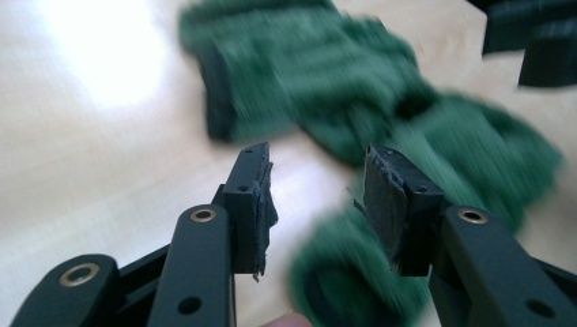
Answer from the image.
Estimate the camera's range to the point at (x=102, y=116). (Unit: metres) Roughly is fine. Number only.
0.15
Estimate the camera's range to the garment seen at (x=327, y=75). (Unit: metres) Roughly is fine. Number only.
0.17
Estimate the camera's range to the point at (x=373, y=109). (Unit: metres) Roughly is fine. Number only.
0.17
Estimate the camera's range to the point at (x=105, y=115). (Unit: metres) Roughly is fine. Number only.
0.15
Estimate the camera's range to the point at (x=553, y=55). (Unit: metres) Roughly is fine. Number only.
0.12
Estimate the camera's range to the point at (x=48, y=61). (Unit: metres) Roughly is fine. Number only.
0.16
